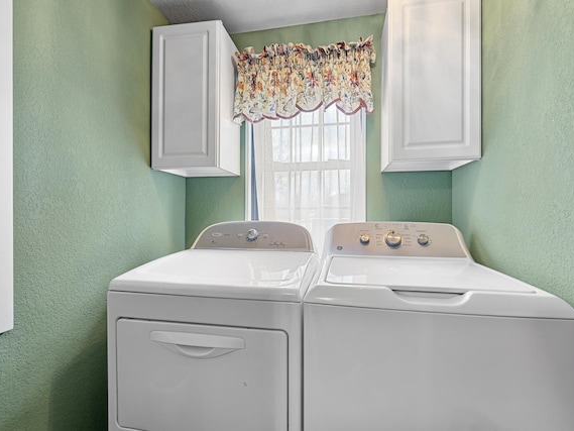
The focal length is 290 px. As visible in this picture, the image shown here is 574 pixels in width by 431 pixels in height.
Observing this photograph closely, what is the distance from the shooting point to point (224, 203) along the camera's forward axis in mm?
2134

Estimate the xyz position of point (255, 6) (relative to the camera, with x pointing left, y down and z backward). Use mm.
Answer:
(189, -1282, -1812)

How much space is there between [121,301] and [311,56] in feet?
5.65

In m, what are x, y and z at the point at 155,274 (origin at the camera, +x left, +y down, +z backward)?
(0.51, 0.23, -1.16)

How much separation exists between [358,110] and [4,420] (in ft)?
6.96

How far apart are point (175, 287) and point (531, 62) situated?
58.5 inches

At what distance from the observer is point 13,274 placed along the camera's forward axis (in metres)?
1.08

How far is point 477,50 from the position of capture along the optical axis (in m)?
1.39

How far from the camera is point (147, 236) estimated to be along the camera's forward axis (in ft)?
5.84

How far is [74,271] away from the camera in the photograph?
1.32 m

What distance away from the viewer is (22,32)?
1110mm

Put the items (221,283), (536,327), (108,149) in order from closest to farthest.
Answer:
(536,327) → (221,283) → (108,149)

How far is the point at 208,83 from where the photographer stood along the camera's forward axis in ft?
5.64

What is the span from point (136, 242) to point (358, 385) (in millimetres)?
1387

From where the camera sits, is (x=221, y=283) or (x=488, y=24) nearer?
(x=221, y=283)

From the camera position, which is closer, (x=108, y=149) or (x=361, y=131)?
(x=108, y=149)

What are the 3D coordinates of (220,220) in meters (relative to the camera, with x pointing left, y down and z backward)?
(0.48, 0.04, -2.14)

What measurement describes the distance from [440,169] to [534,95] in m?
0.78

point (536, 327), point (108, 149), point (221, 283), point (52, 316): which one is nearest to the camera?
point (536, 327)

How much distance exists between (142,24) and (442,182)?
2.04 meters

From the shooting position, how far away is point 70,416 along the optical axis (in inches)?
52.0

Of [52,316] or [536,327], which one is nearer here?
[536,327]

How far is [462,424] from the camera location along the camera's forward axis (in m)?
0.81
